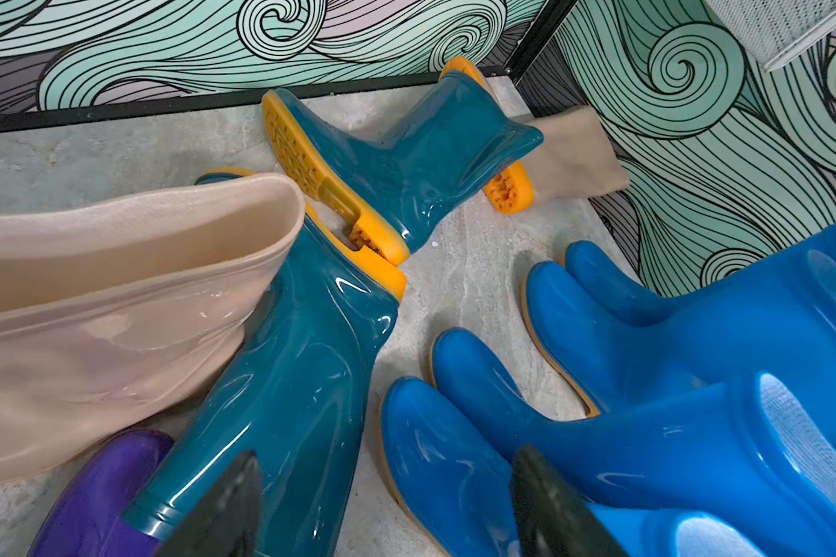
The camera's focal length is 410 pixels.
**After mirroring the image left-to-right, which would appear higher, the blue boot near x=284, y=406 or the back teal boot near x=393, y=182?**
the back teal boot

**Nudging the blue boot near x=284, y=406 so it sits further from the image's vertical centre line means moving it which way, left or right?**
left

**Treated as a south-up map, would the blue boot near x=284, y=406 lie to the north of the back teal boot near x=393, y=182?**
yes

